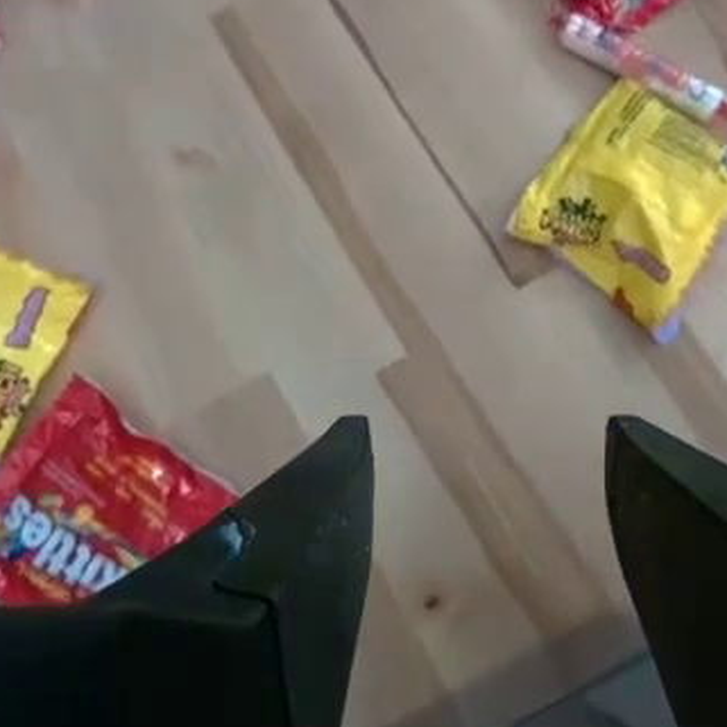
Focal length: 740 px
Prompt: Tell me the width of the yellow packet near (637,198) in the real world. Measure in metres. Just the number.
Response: 0.063

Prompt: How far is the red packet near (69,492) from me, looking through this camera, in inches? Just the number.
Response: 9.4

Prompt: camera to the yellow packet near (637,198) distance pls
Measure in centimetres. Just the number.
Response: 24.3

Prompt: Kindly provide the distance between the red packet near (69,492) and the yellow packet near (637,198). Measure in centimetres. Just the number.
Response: 20.9

